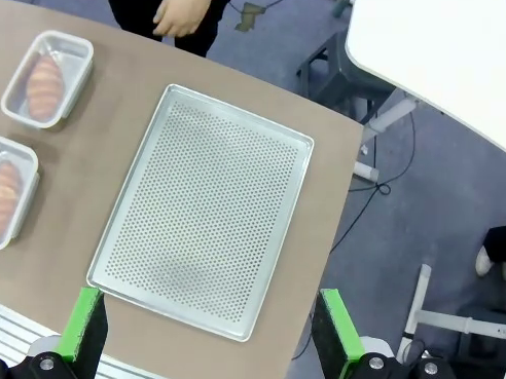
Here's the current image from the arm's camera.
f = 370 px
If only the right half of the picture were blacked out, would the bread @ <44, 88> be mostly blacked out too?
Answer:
no
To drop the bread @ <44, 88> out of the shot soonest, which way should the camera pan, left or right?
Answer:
right
